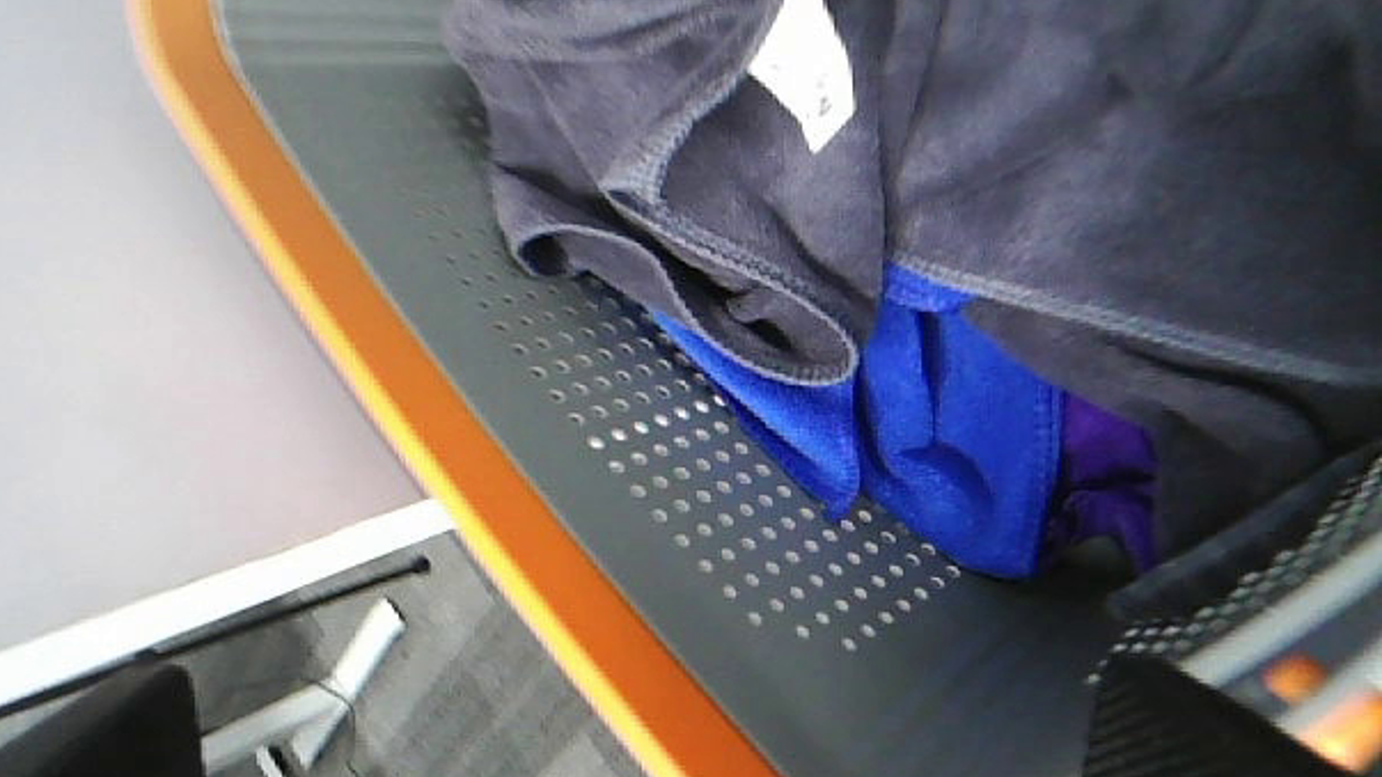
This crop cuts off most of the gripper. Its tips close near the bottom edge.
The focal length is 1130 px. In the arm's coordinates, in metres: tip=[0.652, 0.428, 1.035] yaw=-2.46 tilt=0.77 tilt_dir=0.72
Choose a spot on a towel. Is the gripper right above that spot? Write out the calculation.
Towel: at (1108, 154)
Where the gripper would land: (1321, 313)
Offset right in the picture ~ -0.052 m
Offset up in the picture ~ 0.036 m
Picture right, in the arm's axes = (cos(yaw), sin(yaw)) = (cos(-2.46), sin(-2.46)) = (-0.777, -0.630)
Picture up, in the arm's axes = (-sin(yaw), cos(yaw)) = (0.630, -0.777)
Move = offset right * picture right + offset up * picture up = -0.052 * (-0.777, -0.630) + 0.036 * (0.630, -0.777) = (0.063, 0.005) m
Goal = tip + move = (0.652, 0.428) + (0.063, 0.005) = (0.715, 0.433) m
Length of the move = sqrt(0.063**2 + 0.005**2) = 0.063 m
Lined up (within 0.02 m)? 0.063 >= 0.02, so no
